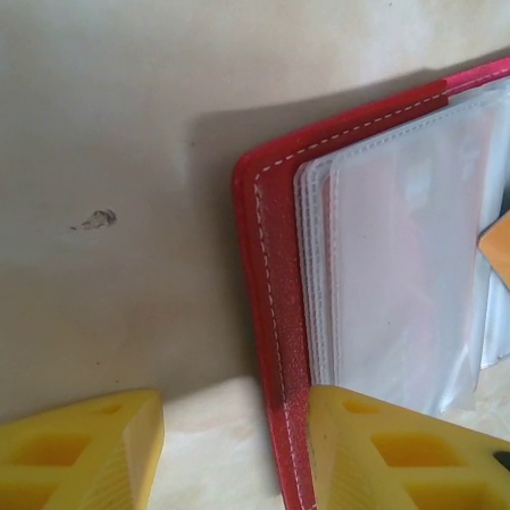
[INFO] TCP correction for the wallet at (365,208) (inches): 1.0 right and 1.5 up
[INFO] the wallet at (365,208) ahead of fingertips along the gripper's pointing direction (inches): 0.5
